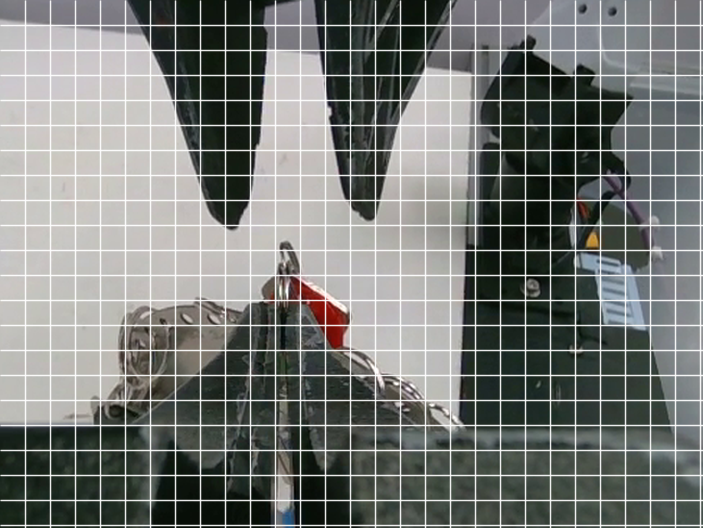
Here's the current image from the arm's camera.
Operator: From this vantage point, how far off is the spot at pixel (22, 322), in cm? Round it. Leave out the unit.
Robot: 42
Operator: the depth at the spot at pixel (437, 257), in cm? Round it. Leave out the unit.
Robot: 50
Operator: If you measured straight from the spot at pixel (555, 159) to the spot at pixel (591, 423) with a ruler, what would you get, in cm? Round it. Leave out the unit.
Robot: 17
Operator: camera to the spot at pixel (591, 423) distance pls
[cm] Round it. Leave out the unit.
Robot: 41
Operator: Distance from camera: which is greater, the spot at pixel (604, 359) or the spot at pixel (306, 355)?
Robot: spot at pixel (604, 359)
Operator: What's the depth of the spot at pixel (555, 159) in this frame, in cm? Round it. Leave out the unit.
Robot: 43
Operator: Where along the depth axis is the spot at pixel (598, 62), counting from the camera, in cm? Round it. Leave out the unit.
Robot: 40
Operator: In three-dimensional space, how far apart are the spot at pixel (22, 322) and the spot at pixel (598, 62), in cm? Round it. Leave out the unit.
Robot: 42
